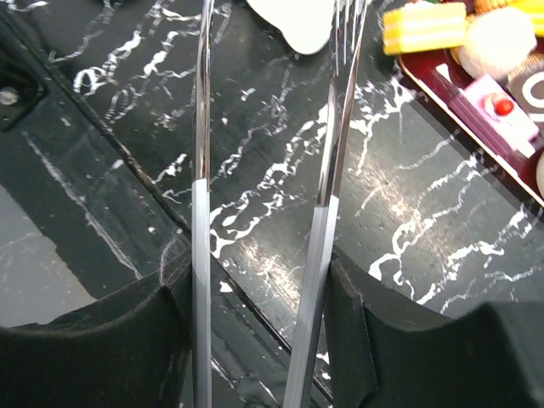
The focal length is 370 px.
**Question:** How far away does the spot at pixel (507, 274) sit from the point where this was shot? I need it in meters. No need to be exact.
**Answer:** 0.33 m

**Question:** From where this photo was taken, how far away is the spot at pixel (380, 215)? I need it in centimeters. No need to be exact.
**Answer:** 35 cm

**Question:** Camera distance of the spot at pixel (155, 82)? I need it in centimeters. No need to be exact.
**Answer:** 38 cm

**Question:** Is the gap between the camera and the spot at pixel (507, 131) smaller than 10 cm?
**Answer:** no

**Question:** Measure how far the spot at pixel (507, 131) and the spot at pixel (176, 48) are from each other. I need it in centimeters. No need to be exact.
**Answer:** 32 cm

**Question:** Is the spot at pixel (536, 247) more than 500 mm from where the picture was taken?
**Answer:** no

